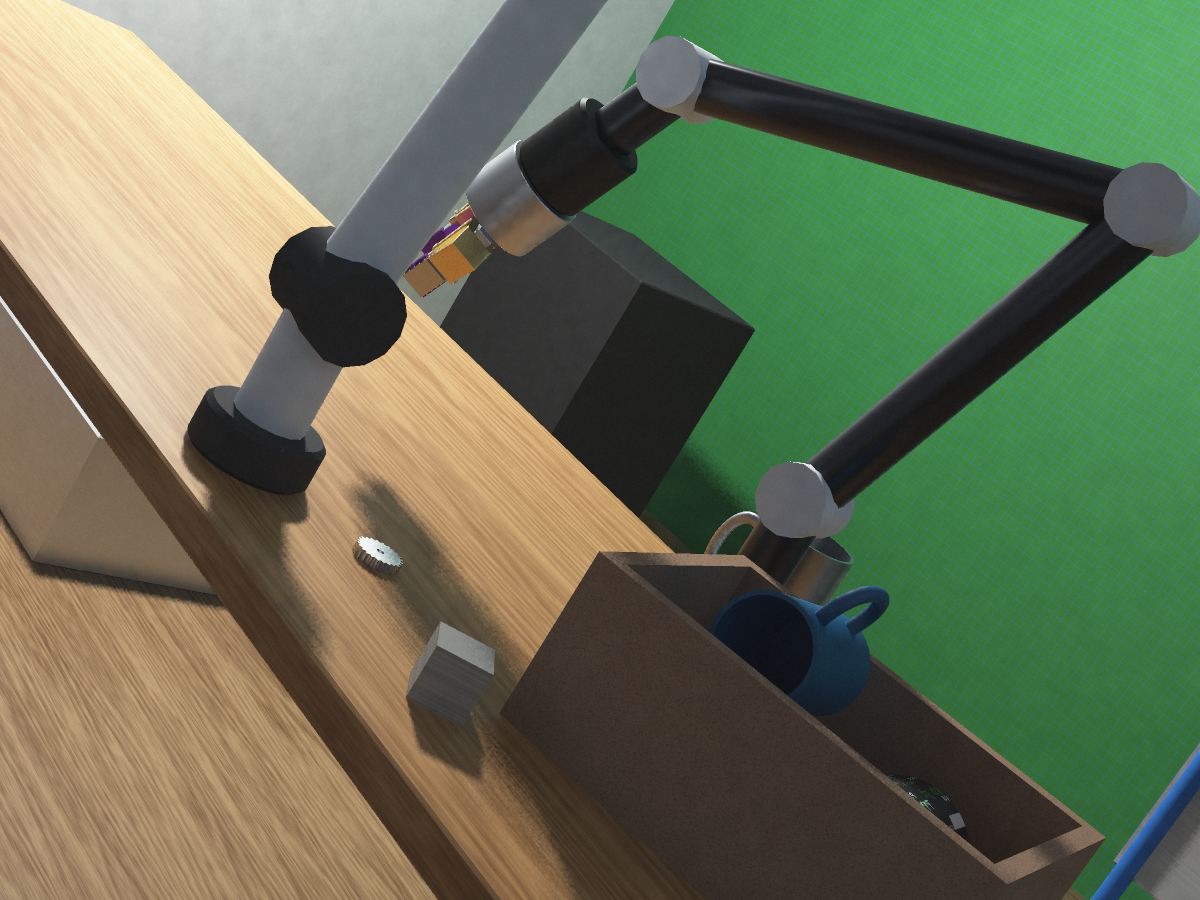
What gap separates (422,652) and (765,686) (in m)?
0.208

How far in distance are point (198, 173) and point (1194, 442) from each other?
113.22 inches

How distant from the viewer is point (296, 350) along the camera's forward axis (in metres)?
1.216

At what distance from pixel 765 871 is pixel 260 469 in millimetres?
435

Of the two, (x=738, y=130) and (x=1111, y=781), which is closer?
(x=1111, y=781)

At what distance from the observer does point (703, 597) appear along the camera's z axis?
121.2cm

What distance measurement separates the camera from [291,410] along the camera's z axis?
122.8 centimetres

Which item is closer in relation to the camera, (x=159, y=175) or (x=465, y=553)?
(x=465, y=553)

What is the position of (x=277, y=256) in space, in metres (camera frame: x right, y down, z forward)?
(-0.217, -0.130, 1.235)

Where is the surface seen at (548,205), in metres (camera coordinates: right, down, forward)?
(-0.039, -0.186, 1.398)

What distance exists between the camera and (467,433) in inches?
63.80

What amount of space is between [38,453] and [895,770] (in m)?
2.053

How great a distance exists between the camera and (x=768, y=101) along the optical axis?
131.1 cm

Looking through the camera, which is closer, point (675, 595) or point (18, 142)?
point (675, 595)

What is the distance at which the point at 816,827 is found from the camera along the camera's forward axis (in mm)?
1008

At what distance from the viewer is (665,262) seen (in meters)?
4.503

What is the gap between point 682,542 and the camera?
197.79 inches

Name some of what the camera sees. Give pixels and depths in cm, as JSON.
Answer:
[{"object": "gear", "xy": [377, 556], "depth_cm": 121.5}]
